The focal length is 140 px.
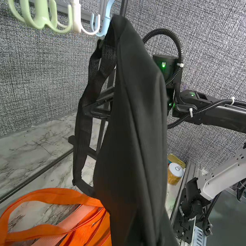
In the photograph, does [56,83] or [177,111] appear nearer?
[177,111]

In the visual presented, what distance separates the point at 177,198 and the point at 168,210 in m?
0.07

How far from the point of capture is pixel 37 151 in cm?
60.0

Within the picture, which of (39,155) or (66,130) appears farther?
(66,130)

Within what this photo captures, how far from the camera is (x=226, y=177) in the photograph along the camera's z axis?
354mm

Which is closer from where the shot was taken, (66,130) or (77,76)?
(66,130)

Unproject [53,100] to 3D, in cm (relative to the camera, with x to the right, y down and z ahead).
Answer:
(-33.4, -10.3, 76.1)

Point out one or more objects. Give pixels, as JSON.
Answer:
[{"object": "bag", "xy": [134, 127]}]

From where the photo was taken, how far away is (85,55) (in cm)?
78.7

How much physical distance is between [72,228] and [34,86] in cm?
54.1

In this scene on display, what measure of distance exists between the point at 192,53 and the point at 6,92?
2.481 feet

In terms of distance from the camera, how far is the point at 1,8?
1.594 feet

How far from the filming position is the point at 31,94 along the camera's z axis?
0.67 metres

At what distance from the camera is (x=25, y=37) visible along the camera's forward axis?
22.02 inches

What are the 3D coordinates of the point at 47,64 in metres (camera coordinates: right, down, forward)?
(-0.312, -0.233, 0.661)

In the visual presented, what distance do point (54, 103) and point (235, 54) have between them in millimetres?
857

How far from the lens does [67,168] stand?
0.57 metres

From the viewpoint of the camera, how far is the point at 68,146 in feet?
2.12
